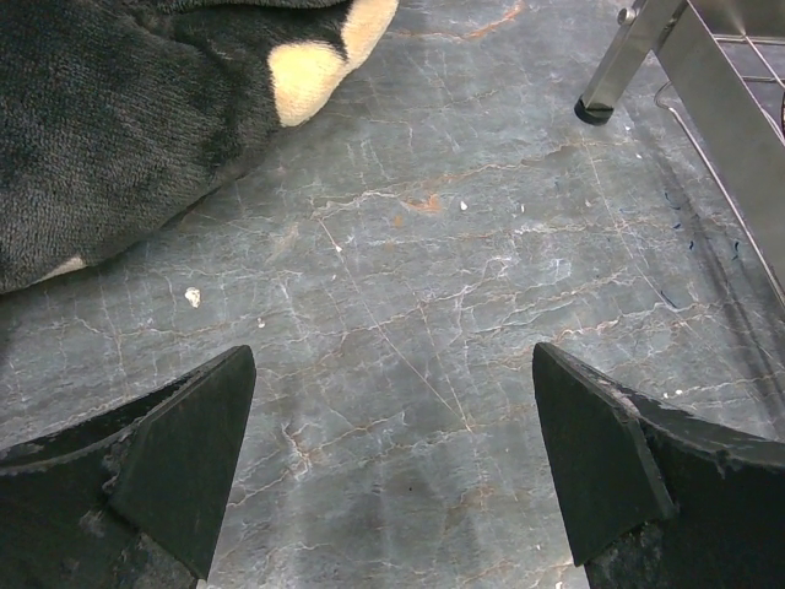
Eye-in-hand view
(1) Which way is the rack leg at (x=644, y=21) from the fingertips, left or right, and how far (cm)? Round it. Write numbers in words.
Solution: Right thirteen centimetres.
(2) does the dish rack at (x=693, y=36) fall within 11 centimetres of gripper tips
Solution: Nope.
(3) how far till the fingertips are even with the rack leg at (x=644, y=21)
In cm, please. Round it. Write numbers in words.
Solution: Nineteen centimetres.
